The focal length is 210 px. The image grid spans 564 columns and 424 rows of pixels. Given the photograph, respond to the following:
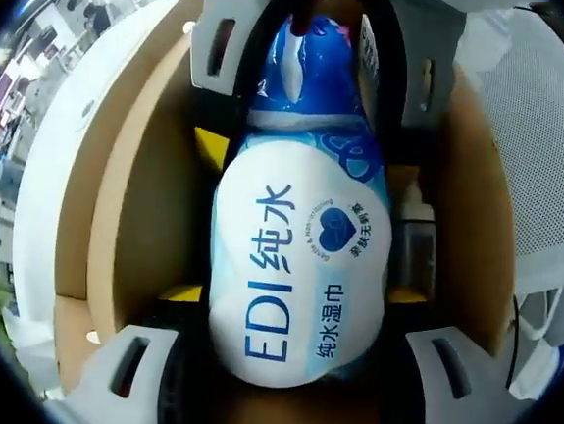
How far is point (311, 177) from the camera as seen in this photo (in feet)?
0.264

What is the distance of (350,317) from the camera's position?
0.069m

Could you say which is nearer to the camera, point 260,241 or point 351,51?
point 260,241

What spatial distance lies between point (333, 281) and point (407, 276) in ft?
0.200

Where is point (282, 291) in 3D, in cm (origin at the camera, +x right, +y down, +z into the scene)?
(0.0, 2.9, 7.3)

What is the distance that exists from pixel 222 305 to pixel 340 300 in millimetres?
49

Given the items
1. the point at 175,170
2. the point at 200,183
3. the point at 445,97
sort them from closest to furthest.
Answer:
the point at 445,97 → the point at 175,170 → the point at 200,183

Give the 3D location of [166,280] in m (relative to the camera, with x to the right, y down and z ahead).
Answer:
(-0.055, 0.033, 0.084)

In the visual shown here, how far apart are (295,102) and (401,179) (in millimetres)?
74

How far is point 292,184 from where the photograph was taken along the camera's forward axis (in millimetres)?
81

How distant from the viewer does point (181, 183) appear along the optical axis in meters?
0.095

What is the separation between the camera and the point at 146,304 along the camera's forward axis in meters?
0.070

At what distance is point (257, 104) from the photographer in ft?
0.348

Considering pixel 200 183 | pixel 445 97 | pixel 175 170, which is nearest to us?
pixel 445 97

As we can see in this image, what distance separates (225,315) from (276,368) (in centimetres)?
3.1

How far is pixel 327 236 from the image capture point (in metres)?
0.075

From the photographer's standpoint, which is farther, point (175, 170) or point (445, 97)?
point (175, 170)

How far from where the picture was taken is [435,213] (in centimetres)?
10.7

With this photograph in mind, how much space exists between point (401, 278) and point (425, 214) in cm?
4.2

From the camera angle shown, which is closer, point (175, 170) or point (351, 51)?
point (175, 170)

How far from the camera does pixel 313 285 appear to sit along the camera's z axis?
0.072 meters

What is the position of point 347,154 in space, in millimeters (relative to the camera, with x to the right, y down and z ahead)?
(31, -27, 91)

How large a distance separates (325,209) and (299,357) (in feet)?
0.197
